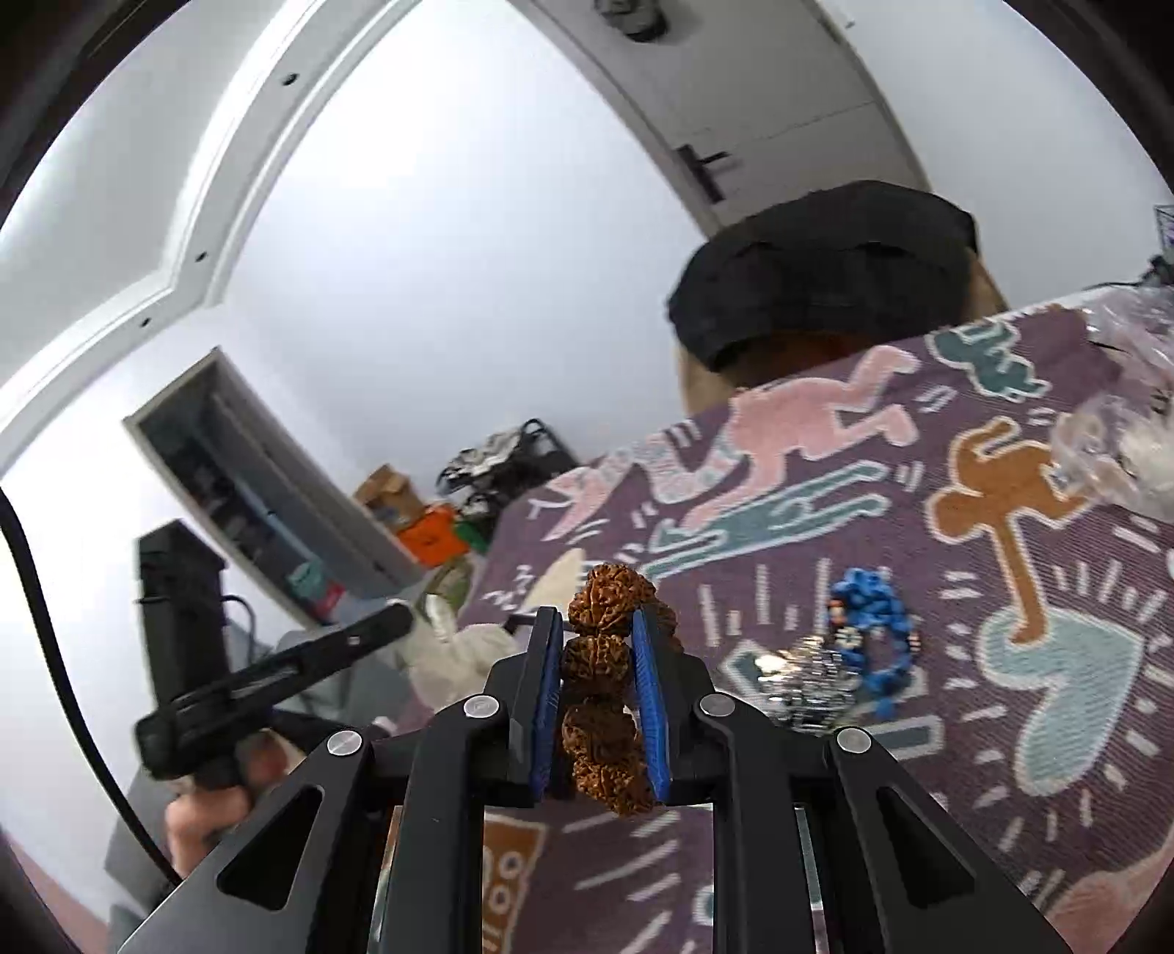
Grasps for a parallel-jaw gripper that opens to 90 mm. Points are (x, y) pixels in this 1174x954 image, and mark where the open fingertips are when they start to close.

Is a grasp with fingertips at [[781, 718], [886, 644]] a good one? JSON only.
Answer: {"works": false, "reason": "slips"}

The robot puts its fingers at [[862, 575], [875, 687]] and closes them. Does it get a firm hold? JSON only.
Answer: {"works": false, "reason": "slips"}

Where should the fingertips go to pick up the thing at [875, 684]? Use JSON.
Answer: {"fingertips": [[823, 659], [914, 596]]}

